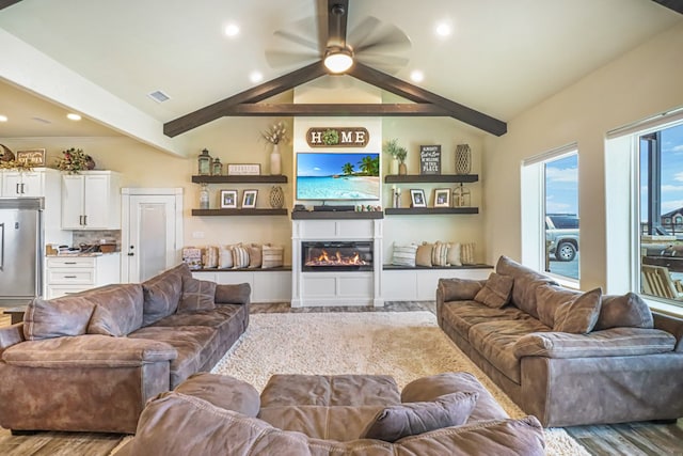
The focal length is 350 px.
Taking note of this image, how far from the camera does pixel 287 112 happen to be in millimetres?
5543

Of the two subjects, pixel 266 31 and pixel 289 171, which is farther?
pixel 289 171

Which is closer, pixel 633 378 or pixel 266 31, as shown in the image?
pixel 633 378

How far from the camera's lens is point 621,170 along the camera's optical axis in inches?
138

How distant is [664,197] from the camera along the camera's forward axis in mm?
3203

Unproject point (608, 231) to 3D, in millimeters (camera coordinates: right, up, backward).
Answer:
(2680, -32, -3494)

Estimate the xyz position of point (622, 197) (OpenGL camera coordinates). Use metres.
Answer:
(2.82, 0.31, -3.49)

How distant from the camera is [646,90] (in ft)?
9.93

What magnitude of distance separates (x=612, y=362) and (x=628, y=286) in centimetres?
164

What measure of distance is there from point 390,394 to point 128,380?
159 cm

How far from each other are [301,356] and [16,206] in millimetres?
5369

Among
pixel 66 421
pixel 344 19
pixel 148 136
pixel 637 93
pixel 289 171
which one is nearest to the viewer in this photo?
pixel 66 421

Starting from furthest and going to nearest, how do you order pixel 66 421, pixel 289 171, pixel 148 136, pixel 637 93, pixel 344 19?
pixel 289 171 > pixel 148 136 > pixel 344 19 > pixel 637 93 > pixel 66 421

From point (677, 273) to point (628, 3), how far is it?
2300mm

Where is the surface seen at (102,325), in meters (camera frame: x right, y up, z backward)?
(-1.73, -0.70, -2.53)

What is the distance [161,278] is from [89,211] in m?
3.43

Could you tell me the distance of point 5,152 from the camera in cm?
586

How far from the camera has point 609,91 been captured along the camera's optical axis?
3.44 metres

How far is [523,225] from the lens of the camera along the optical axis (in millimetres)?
5211

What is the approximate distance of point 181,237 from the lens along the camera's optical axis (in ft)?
20.9

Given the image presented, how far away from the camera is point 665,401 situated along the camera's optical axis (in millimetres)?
2299

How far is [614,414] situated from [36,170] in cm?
771

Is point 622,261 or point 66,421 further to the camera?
point 622,261
